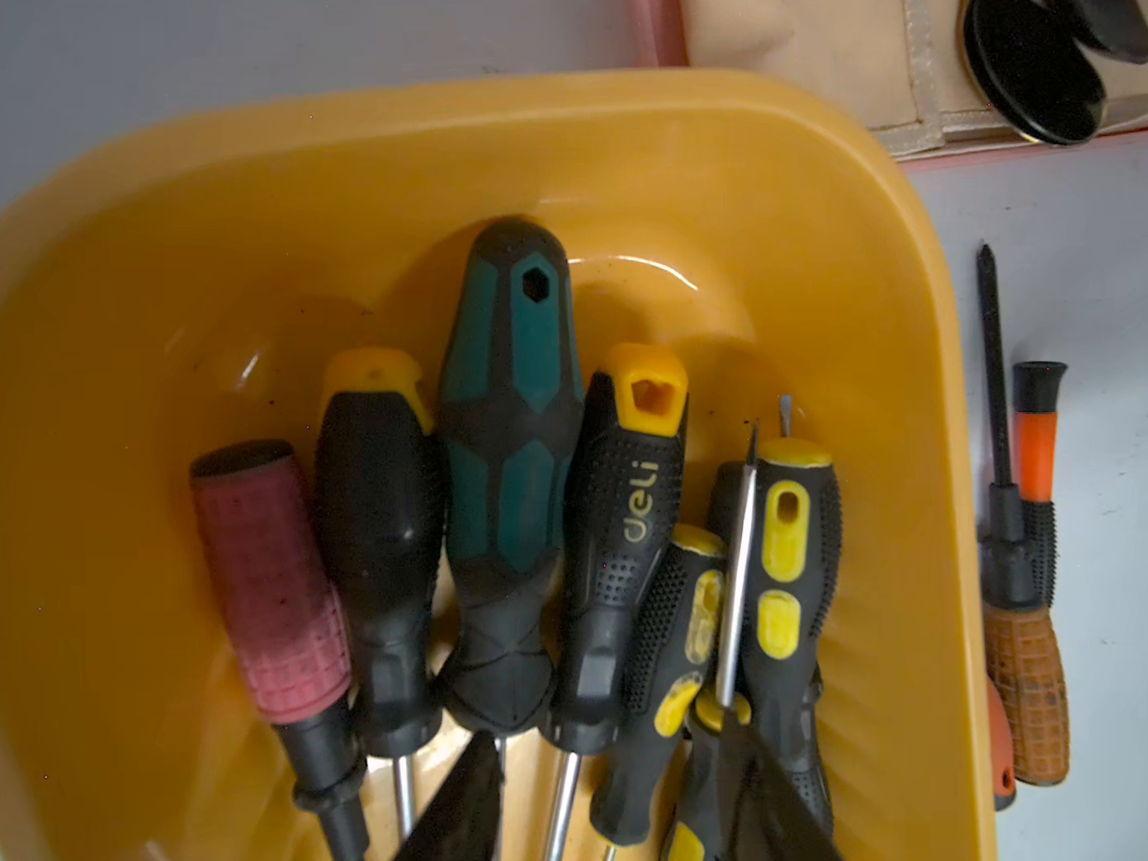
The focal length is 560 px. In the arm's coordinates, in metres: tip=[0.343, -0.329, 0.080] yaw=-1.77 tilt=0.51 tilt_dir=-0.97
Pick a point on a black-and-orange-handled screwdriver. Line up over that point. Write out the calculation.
Black-and-orange-handled screwdriver: pixel (1035, 376)
Where the gripper would land: (546, 640)
Offset right in the picture ≈ 0.182 m
Offset up in the picture ≈ 0.058 m
Picture right, in the arm's axes = (cos(yaw), sin(yaw)) = (cos(-1.77), sin(-1.77)) = (-0.198, -0.980)
Picture up, in the arm's axes = (-sin(yaw), cos(yaw)) = (0.980, -0.198)
Move = offset right × picture right + offset up × picture up = 0.182 × (-0.198, -0.980) + 0.058 × (0.980, -0.198) = (0.021, -0.190) m
New position = tip + move = (0.343, -0.329) + (0.021, -0.190) = (0.364, -0.519) m
Length of the move = √(0.021² + (-0.190)²) = 0.191 m
Already lined up (within 0.02 m)? 0.191 ≥ 0.02, so no
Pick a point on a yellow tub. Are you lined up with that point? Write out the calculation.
Yellow tub: pixel (132, 764)
Where the gripper would land: (546, 640)
Offset right in the picture ≈ -0.074 m
Offset up in the picture ≈ 0.003 m
Picture right, in the arm's axes = (cos(yaw), sin(yaw)) = (cos(-1.77), sin(-1.77)) = (-0.198, -0.980)
Picture up, in the arm's axes = (-sin(yaw), cos(yaw)) = (0.980, -0.198)
Move = offset right × picture right + offset up × picture up = -0.074 × (-0.198, -0.980) + 0.003 × (0.980, -0.198) = (0.018, 0.072) m
New position = tip + move = (0.343, -0.329) + (0.018, 0.072) = (0.361, -0.257) m
Length of the move = √(0.018² + 0.072²) = 0.074 m
Lined up (within 0.02 m)? 0.074 ≥ 0.02, so no
